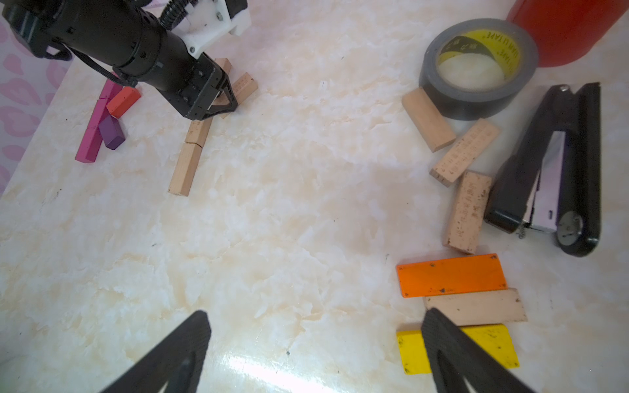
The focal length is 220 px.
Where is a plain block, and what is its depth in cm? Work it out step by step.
Location: (433, 127)
Endpoints: (411, 91), (445, 146)
Apparent size = sqrt((445 - 411)^2 + (146 - 91)^2) = 65 px
True size ≈ 7.7 cm
Depth = focal length * true size / apparent size = 220 * 7.7 / 65 = 26.1 cm
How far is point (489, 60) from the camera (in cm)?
27.0
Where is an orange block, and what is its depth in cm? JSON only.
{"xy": [464, 274], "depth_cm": 20.5}
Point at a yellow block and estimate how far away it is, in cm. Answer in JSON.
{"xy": [490, 336], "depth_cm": 18.7}
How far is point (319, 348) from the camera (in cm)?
23.1
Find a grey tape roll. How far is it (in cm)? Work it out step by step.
Location: (494, 38)
Endpoints: (442, 32), (511, 100)
Apparent size = sqrt((511 - 442)^2 + (100 - 32)^2) = 97 px
True size ≈ 10.8 cm
Depth = focal length * true size / apparent size = 220 * 10.8 / 97 = 24.5 cm
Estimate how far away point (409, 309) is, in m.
0.22
